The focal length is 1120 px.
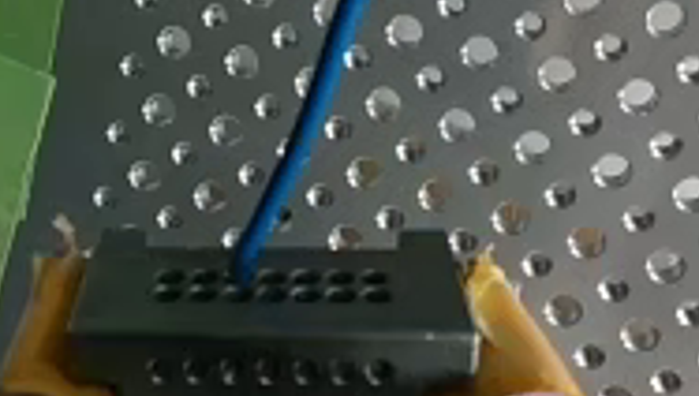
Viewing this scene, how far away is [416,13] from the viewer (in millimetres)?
290

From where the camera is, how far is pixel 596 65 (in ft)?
0.938

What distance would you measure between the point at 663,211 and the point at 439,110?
6.2cm

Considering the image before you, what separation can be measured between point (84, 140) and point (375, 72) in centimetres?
8.6

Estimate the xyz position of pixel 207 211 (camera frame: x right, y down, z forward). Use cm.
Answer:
(-4.0, 0.4, 31.5)

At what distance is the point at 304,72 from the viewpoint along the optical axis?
11.82 inches

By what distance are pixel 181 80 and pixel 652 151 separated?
4.90 inches

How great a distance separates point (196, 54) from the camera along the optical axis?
302 mm

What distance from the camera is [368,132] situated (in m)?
0.301

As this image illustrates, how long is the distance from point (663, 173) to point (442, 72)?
0.198 feet

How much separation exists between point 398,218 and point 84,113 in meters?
0.093

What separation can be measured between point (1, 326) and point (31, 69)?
0.082 m

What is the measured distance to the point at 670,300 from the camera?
30.0 cm

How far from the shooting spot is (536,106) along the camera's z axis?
0.292m

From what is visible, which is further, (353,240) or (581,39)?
(353,240)

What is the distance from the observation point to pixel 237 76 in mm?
302

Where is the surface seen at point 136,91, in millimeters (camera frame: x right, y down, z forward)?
(-59, -30, 309)

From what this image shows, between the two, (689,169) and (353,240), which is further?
(353,240)

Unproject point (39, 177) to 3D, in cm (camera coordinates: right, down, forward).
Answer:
(-9.0, -0.6, 32.1)

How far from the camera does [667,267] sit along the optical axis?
30.2cm

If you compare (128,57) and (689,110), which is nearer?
(689,110)
